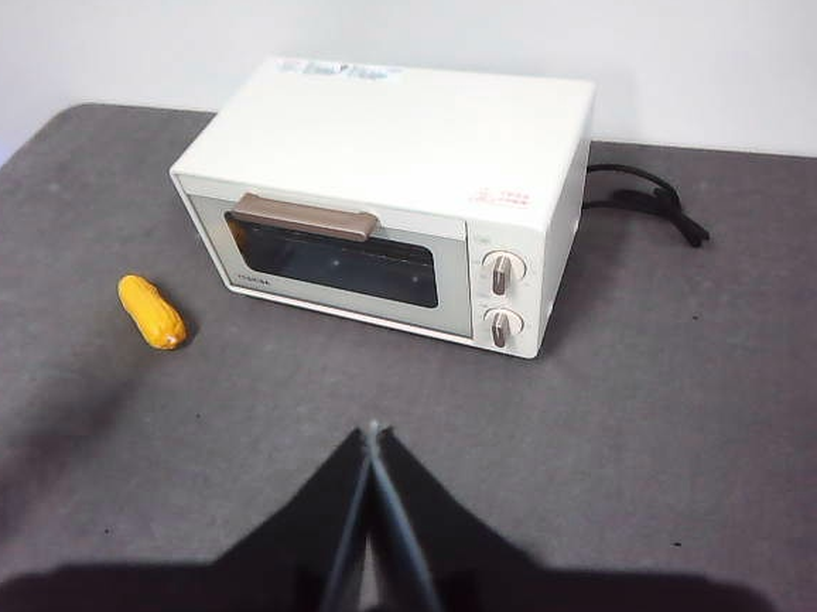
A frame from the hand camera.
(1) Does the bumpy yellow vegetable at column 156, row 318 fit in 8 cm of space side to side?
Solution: Yes.
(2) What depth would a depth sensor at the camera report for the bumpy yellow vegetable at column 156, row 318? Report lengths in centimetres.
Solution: I'd estimate 71.0 cm.
